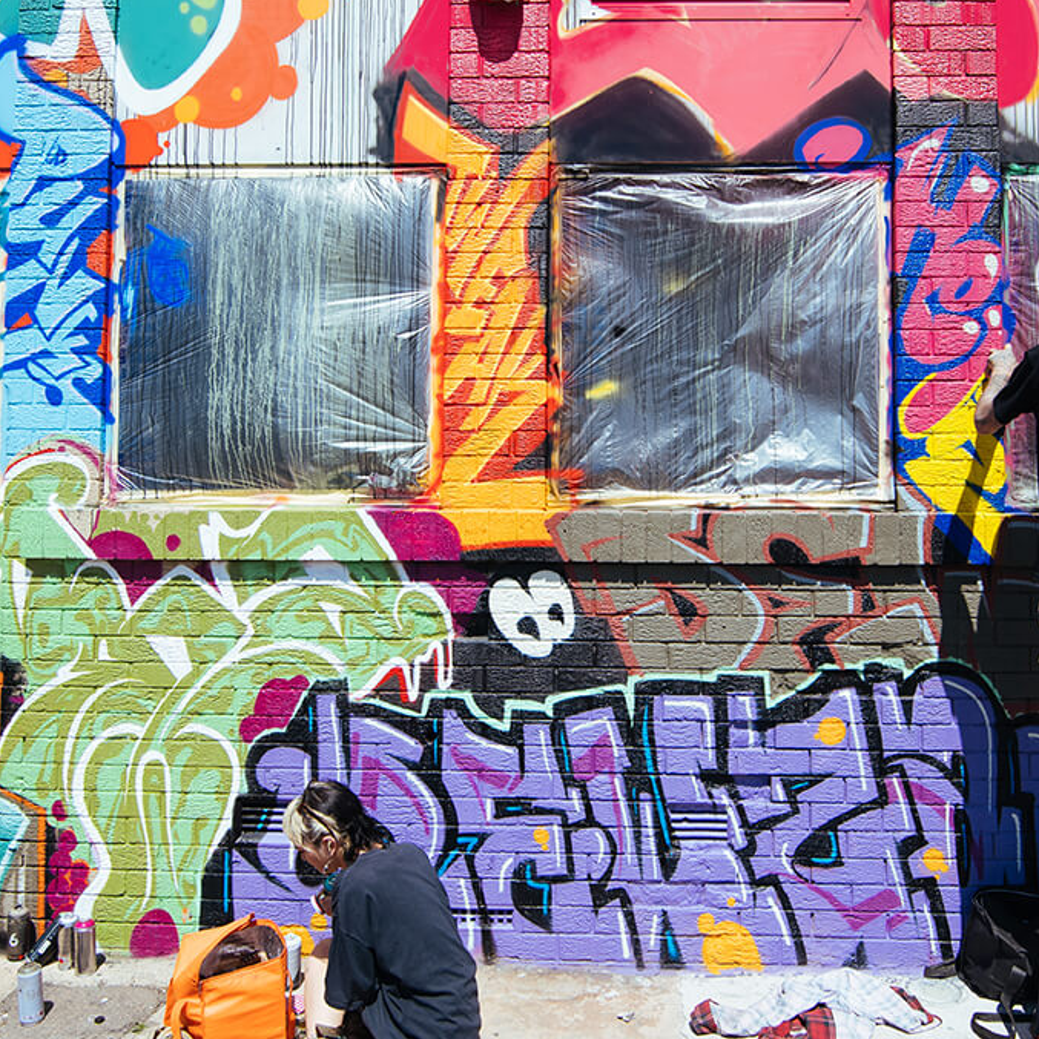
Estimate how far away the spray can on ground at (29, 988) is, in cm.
377.9
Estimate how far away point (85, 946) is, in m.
4.137
